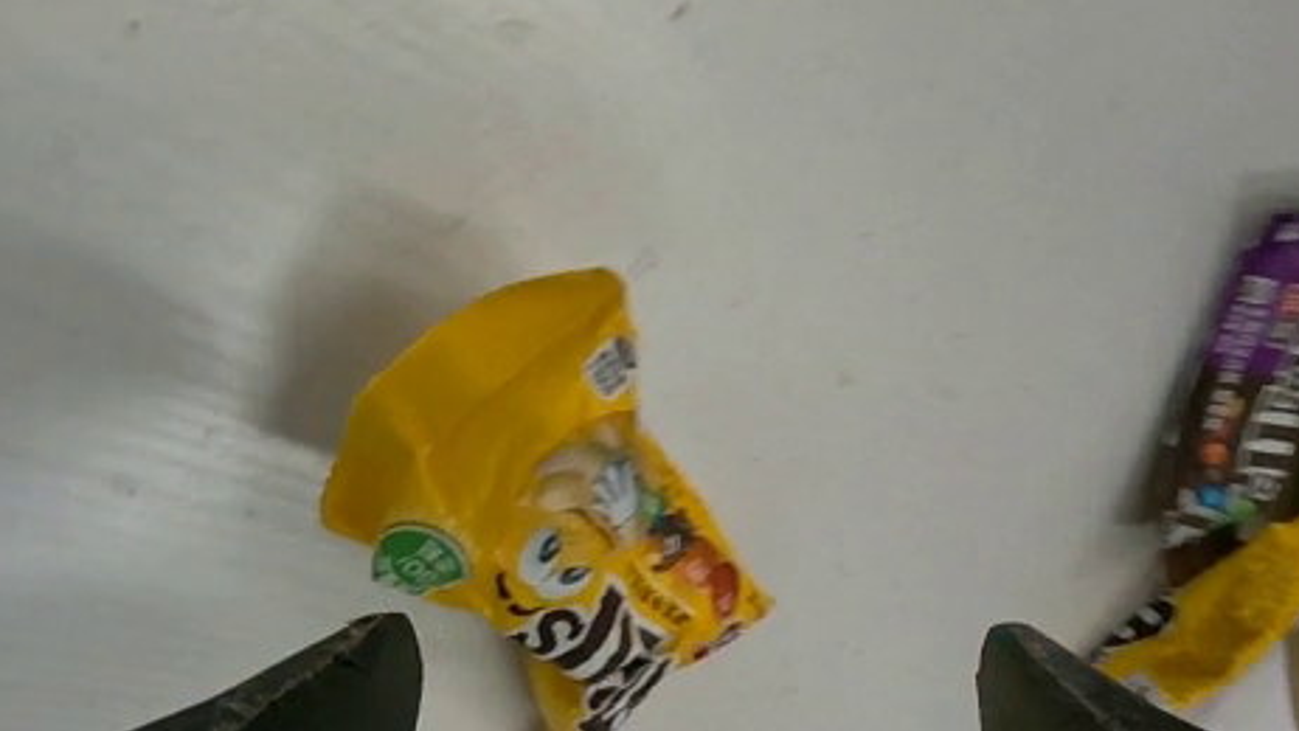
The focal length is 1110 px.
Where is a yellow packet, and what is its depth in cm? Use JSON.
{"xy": [1187, 645], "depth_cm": 38.1}
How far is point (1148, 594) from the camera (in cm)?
40.3
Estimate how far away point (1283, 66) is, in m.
0.302
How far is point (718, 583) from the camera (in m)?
0.220
